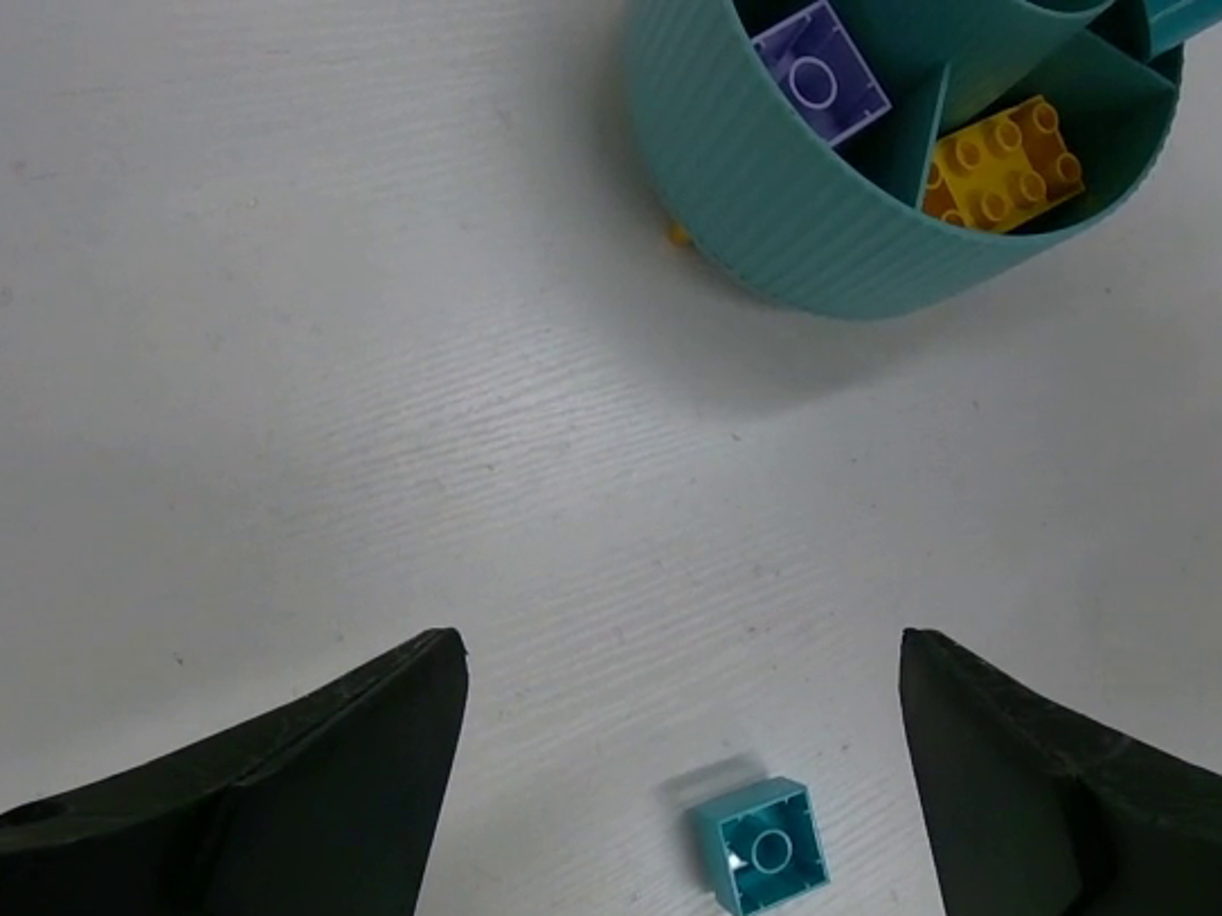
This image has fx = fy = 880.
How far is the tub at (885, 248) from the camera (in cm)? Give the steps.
Actual span ≈ 14.5 cm
Edges: (642, 159), (1155, 159)
Apparent span = 1155 - 642 = 513 px
Distance from the camera = focal length × actual span / apparent span = 880 × 14.5 / 513 = 24.9 cm
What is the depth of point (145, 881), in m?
0.067
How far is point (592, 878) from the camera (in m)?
0.267
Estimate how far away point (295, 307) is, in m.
0.249
